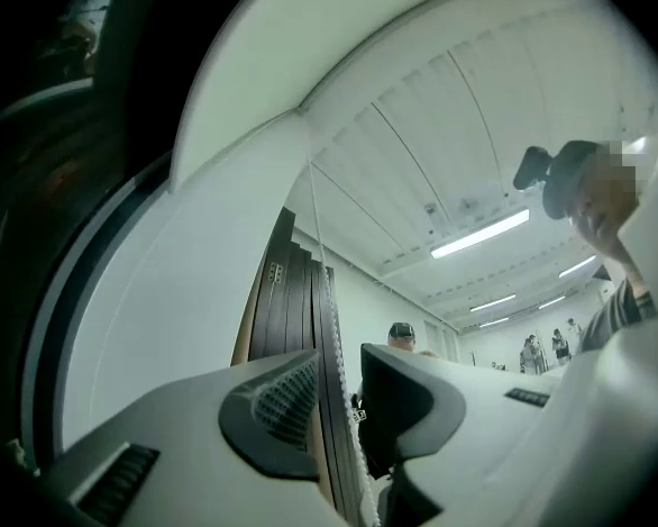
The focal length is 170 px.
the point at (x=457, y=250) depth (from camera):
1626 mm
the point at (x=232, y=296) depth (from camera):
283 mm
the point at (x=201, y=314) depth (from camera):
236 mm
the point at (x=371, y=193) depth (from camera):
1618 mm
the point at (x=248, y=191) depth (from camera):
392 mm
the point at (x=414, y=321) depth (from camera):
3285 mm
